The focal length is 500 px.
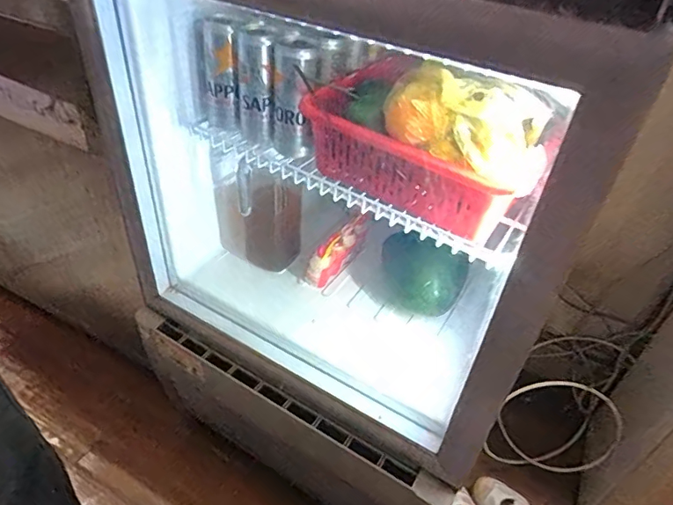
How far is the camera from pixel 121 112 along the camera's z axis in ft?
1.988

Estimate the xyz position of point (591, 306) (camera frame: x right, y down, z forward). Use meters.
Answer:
(0.565, 0.120, 1.104)

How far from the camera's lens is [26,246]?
110.4 centimetres

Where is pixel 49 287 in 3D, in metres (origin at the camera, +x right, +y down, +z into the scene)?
(-0.662, 0.080, 1.150)

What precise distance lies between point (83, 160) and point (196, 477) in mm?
646

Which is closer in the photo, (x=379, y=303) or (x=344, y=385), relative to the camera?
(x=344, y=385)

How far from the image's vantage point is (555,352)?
3.940 feet

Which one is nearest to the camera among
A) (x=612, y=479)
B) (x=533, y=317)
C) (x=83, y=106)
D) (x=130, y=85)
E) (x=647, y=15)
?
(x=647, y=15)

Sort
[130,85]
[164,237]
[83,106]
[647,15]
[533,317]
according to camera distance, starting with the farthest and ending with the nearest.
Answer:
[533,317] > [164,237] > [83,106] > [130,85] > [647,15]

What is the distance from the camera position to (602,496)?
947 millimetres

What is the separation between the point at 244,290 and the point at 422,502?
0.588 meters

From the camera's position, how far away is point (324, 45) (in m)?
0.631

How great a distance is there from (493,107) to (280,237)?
429 millimetres

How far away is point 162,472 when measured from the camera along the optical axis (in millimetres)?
999

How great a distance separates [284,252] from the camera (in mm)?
825

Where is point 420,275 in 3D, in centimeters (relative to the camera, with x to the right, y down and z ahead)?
(12.8, 3.5, 75.3)

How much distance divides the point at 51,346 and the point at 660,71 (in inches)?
47.83

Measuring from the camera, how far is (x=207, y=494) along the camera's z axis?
3.197 feet

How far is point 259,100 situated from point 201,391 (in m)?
0.505

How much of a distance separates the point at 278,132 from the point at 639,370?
0.910 meters

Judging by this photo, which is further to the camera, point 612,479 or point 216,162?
point 612,479

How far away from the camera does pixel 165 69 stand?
648 mm
